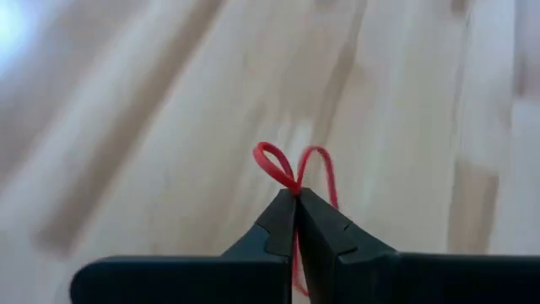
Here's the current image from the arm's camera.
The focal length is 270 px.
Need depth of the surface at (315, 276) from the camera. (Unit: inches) ~3.0 inches
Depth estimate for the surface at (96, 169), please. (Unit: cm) ~13.9 centimeters
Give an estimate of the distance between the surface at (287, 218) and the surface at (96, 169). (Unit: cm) ~11.3 centimeters
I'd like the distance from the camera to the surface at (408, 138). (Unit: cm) ~17.5 centimeters
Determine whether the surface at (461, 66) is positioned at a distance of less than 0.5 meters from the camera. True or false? true
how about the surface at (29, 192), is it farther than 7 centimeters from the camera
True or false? true
